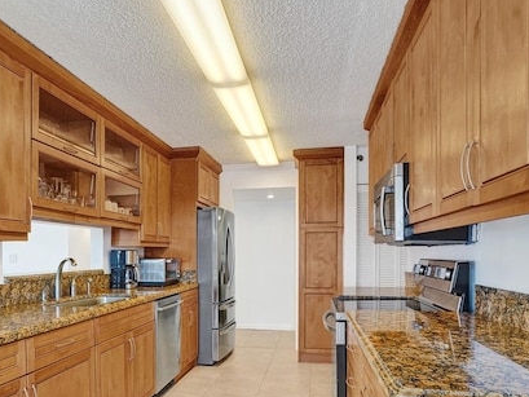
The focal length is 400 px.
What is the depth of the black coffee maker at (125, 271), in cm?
387.5
